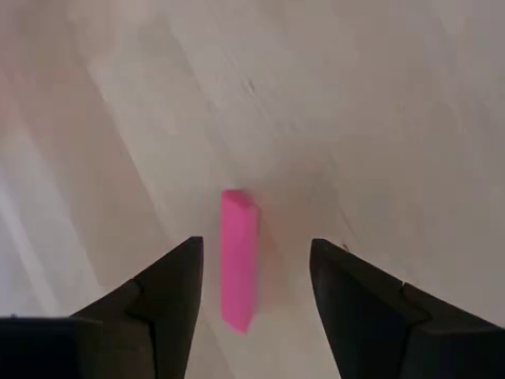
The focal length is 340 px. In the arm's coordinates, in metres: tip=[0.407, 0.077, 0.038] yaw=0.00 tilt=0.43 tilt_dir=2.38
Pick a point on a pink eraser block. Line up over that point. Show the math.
Pink eraser block: at (238, 208)
Going straight down, the gripper lands at: (277, 232)
Gap right in the image ≈ -0.016 m
Gap up in the image ≈ 0.011 m
Image right, in the arm's axes = (cos(yaw), sin(yaw)) = (cos(0.00), sin(0.00)) = (1.000, 0.000)
Image up, in the arm's axes = (-sin(yaw), cos(yaw)) = (0.000, 1.000)
Move = gap right * image right + gap up * image up = -0.016 * (1.000, 0.000) + 0.011 * (0.000, 1.000) = (-0.016, 0.011) m
Goal = tip + move = (0.407, 0.077) + (-0.016, 0.011) = (0.391, 0.088) m
Length of the move = sqrt((-0.016)^2 + 0.011^2) = 0.019 m
Lined up to begin with (within 0.02 m)? 0.019 < 0.02, so yes
